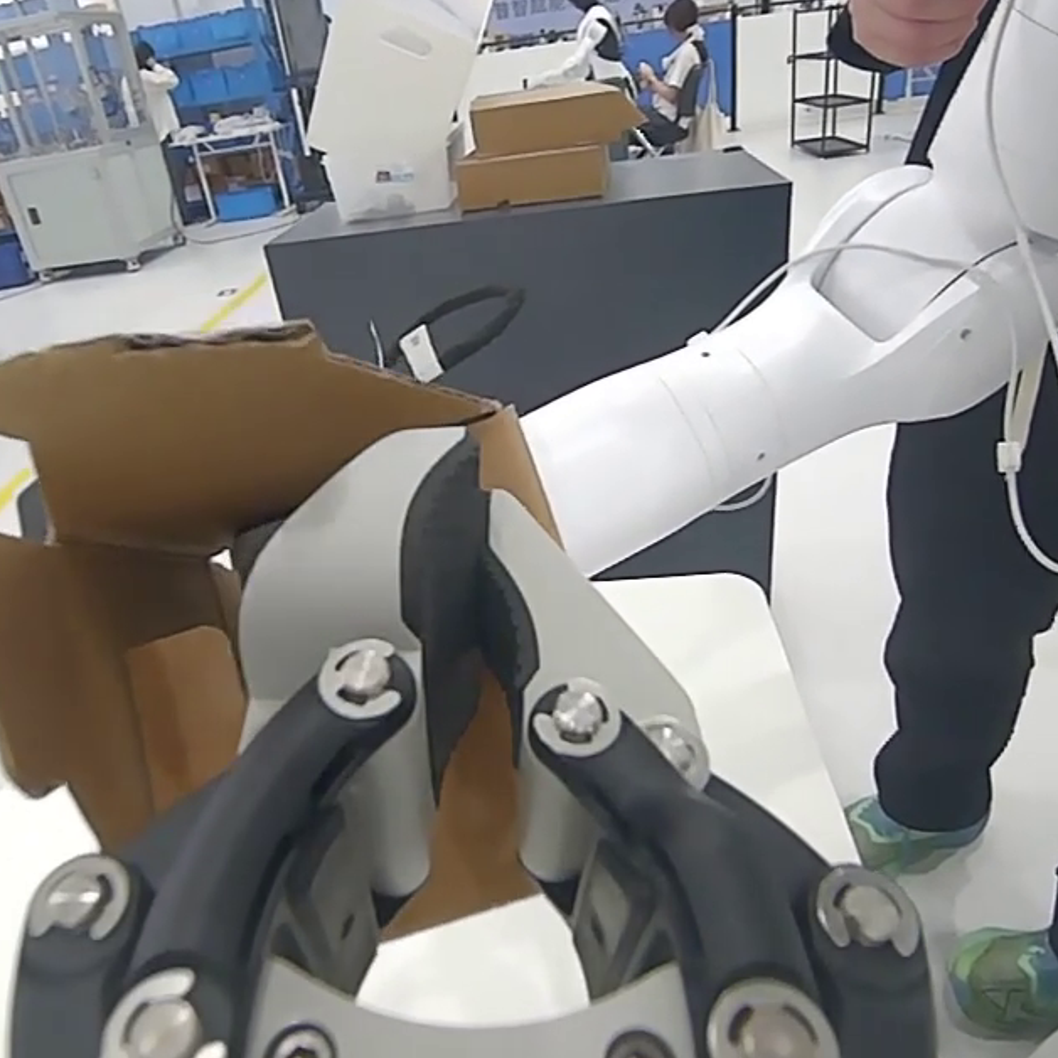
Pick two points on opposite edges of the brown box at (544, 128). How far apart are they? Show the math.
Real size ~ 15.1 cm
Opposite edges: (540, 88), (552, 202)
Size in pixels = sqrt((552 - 540)**2 + (202 - 88)**2) = 115 px
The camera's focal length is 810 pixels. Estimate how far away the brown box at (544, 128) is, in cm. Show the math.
Distance from the camera = focal length * real size / size in pixels = 810 * 15.1 / 115 = 106.4 cm
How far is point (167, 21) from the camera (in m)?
6.50
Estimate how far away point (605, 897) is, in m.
0.08
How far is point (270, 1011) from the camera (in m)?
0.07
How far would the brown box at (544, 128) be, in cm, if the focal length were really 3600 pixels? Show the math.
Distance from the camera = focal length * real size / size in pixels = 3600 * 15.1 / 115 = 472.7 cm
